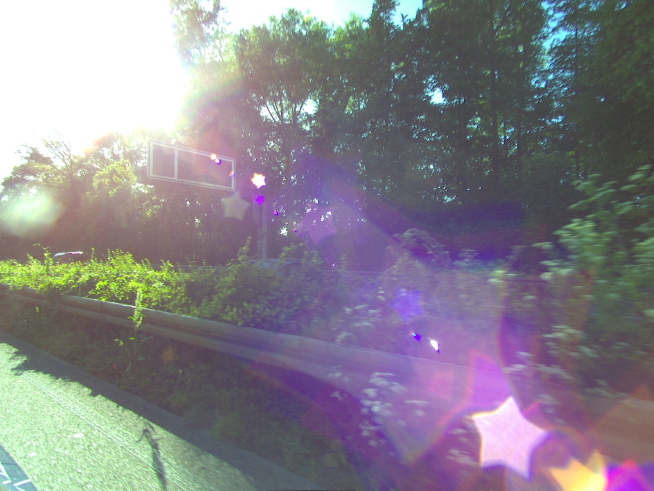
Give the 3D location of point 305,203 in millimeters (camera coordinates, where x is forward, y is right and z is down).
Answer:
(27459, -1466, -2754)

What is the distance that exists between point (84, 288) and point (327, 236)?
58.3 ft

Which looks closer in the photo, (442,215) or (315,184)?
(442,215)

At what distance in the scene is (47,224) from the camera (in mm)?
57390

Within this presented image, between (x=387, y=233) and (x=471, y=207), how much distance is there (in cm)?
489

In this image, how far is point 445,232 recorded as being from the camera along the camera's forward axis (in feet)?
63.5

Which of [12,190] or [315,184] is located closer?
[315,184]

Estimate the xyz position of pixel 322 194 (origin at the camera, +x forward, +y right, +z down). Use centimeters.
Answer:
(2292, -24, -279)

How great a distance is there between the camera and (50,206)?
5844cm

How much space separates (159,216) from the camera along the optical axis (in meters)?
40.0

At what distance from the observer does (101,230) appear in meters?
44.8

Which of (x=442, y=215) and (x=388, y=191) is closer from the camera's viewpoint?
(x=442, y=215)

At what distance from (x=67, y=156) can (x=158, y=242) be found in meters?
30.5

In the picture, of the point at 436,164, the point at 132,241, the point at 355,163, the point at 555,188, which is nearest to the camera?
the point at 555,188

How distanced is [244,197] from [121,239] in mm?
22530

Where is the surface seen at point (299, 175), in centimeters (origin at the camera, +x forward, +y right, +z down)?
(2358, -156, -393)

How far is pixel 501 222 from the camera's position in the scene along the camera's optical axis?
58.7 feet

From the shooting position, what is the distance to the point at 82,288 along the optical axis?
6.83 meters

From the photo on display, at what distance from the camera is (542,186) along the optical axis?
675 inches

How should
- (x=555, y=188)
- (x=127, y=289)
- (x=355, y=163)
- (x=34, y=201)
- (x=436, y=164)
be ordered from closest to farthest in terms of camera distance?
(x=127, y=289) < (x=555, y=188) < (x=355, y=163) < (x=436, y=164) < (x=34, y=201)

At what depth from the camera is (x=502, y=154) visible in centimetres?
2415

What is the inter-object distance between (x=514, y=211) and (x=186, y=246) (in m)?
27.6

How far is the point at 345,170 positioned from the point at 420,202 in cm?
432
